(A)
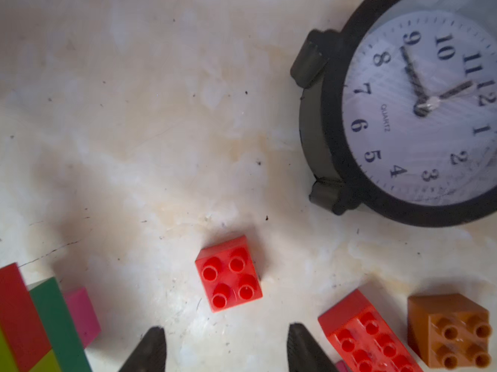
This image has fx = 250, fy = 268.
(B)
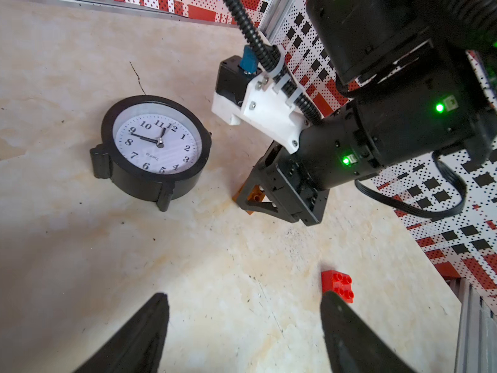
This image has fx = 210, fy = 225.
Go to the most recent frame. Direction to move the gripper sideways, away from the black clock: right.
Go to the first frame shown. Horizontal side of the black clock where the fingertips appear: left
